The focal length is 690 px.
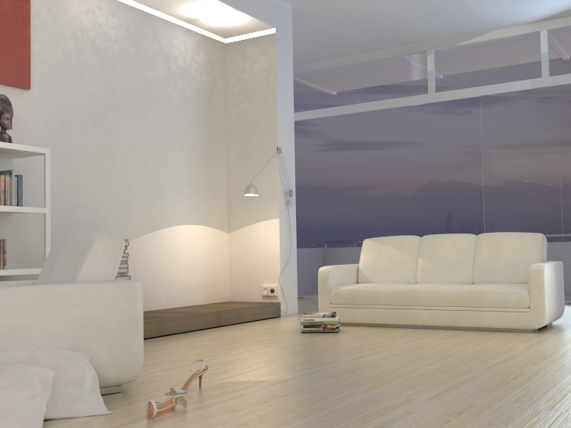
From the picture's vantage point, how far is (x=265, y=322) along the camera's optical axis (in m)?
7.06

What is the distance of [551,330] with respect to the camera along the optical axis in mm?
5738

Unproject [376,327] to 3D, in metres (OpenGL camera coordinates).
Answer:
(0.84, -1.05, -6.35)

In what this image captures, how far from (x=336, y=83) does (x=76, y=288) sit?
8.63 metres

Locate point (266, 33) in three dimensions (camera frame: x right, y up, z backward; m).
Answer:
(-0.21, 2.05, -7.88)

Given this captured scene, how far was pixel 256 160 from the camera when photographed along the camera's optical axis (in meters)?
7.89

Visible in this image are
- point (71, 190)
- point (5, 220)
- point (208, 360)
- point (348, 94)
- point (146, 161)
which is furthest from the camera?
point (348, 94)

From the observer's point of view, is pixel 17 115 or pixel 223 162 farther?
pixel 223 162

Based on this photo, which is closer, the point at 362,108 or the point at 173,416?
the point at 173,416

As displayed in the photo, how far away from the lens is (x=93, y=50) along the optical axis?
21.4 ft

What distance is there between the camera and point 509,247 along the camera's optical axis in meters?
6.33

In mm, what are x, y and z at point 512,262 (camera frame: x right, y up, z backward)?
(2089, -442, -6263)

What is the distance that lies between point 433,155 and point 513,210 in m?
5.87

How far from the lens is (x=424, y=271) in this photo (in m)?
6.72

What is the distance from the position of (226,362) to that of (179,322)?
179 cm

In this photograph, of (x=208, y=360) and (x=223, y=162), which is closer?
(x=208, y=360)

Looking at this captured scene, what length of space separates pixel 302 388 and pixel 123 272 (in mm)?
2931

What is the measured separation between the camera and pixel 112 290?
353cm

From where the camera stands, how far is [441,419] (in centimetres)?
284

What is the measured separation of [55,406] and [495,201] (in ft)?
23.1

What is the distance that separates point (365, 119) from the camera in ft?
47.4

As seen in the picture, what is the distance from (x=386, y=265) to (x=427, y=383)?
133 inches

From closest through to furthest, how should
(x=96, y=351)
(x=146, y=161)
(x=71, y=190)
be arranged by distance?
(x=96, y=351), (x=71, y=190), (x=146, y=161)
